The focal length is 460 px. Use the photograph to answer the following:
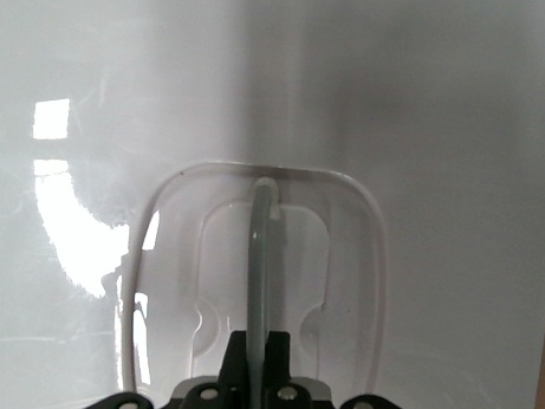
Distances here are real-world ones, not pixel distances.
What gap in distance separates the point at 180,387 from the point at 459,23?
185 millimetres

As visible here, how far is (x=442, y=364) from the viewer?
21.7 centimetres

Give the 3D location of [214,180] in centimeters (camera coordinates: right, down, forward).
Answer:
(-2.5, -1.1, 19.8)

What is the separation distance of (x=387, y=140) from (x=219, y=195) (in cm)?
7.8

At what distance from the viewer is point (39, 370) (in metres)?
0.20

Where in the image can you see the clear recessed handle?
[259,242]

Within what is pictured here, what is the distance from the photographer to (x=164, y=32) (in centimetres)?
19.0

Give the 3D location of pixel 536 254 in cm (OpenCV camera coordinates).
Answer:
(13.0, 2.5, 22.2)

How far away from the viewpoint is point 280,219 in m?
0.20

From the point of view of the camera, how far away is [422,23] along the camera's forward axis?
0.645 feet

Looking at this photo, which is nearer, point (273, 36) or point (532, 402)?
point (273, 36)

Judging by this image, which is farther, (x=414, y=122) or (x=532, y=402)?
(x=532, y=402)

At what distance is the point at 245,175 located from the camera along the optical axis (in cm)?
19.8

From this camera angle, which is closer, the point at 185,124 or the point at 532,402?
the point at 185,124

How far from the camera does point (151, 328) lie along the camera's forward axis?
0.20 metres

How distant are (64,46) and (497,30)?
0.19 m

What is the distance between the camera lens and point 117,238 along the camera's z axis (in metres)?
0.20

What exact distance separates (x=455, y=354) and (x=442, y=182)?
0.273ft
